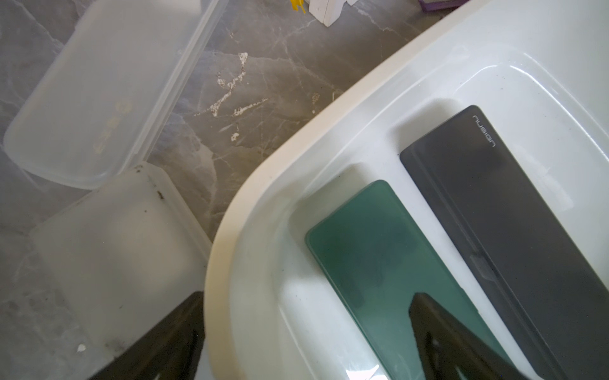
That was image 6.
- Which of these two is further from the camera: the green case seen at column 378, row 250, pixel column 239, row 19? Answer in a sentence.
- Pixel column 239, row 19 is more distant.
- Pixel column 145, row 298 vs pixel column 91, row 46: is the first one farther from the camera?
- no
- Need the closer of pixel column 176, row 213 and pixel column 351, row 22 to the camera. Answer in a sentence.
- The closer one is pixel column 176, row 213.
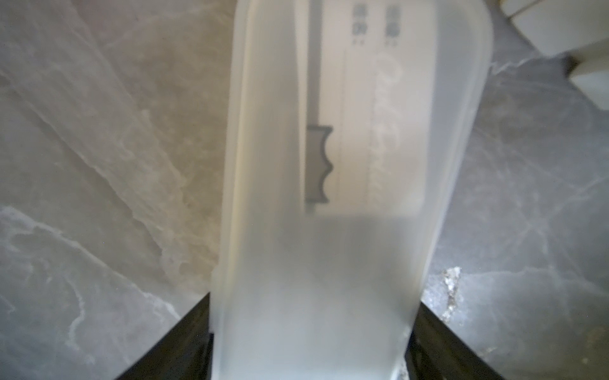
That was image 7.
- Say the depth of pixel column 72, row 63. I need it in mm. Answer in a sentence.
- The camera is 84 mm from pixel column 72, row 63.
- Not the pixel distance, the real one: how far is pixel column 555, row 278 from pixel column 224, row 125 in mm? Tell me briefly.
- 152 mm or so.
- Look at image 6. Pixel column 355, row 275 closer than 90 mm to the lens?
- no
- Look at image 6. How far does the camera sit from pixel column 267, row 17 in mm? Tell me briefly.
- Roughly 195 mm from the viewpoint.
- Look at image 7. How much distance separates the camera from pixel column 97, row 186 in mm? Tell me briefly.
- 94 mm from the camera.
